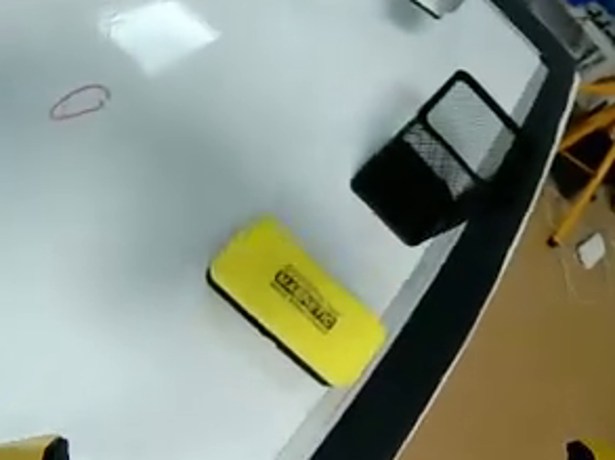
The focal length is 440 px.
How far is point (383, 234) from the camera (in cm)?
32.5
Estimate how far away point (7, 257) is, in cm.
21.6
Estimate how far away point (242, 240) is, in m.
0.25
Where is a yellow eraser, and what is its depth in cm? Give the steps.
Location: (263, 272)
Endpoints: (232, 241), (363, 367)
Span in the image = √((363 − 232)² + (367 − 241)²) = 182 px
Real span ≈ 10.7 cm
Depth = focal length × real span ÷ span in the image = 440 × 10.7 ÷ 182 = 25.9 cm
